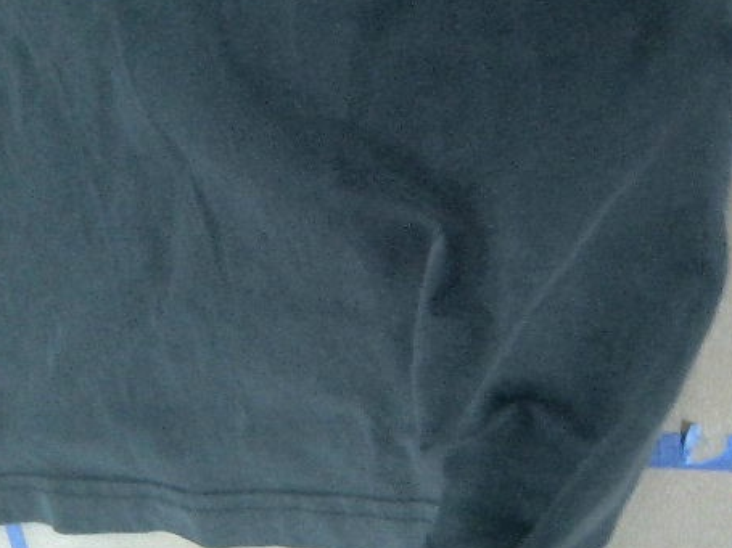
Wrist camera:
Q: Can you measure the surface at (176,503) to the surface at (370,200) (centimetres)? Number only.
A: 13.3
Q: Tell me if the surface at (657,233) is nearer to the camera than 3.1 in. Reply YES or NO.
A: NO
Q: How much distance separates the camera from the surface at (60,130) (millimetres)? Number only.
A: 237
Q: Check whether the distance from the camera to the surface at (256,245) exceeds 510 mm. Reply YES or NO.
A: NO
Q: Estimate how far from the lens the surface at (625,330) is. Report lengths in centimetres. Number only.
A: 17.4
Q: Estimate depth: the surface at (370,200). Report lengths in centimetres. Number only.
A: 19.8
